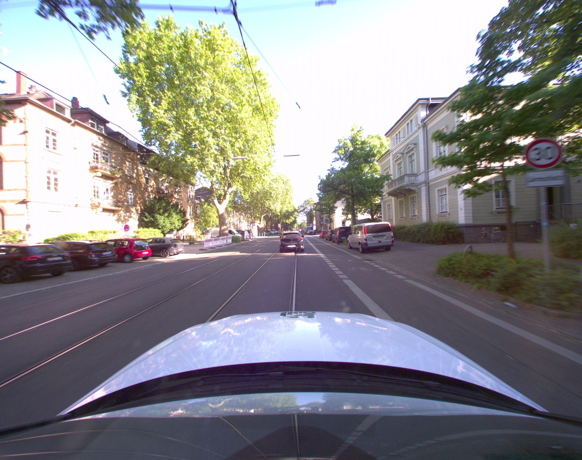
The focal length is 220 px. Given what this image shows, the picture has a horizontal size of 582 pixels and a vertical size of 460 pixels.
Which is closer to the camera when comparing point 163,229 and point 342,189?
point 342,189

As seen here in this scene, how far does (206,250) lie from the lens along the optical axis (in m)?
20.7

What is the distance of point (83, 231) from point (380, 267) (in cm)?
2507

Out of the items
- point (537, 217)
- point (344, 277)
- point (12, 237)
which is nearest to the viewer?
point (344, 277)

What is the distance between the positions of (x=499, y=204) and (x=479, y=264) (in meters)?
12.6

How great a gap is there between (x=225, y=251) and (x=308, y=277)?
1306cm

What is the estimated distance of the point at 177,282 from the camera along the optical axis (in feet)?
22.8

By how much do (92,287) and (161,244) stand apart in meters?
9.92

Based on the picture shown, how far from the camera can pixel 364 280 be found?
21.5ft

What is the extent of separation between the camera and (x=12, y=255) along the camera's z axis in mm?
8154

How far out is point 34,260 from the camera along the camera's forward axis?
27.2 ft

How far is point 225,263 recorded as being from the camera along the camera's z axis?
10.9 meters

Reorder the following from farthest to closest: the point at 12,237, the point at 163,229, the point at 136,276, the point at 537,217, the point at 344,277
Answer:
1. the point at 163,229
2. the point at 12,237
3. the point at 537,217
4. the point at 136,276
5. the point at 344,277

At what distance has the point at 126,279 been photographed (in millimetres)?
7968

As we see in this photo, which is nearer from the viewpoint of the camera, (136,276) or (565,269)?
(565,269)

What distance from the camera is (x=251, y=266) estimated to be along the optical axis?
30.9 feet

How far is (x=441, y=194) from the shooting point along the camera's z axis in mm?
16657

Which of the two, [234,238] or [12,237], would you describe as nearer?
[12,237]

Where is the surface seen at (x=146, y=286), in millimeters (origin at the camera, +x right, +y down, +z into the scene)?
(-4447, 1693, 6515)

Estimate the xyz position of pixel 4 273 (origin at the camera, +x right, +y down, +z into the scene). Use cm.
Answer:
(-1074, 163, 804)

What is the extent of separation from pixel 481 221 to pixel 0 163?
37727mm

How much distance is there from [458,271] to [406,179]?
14.8m

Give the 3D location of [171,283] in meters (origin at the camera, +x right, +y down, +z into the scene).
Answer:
(-3.83, 1.68, 6.74)
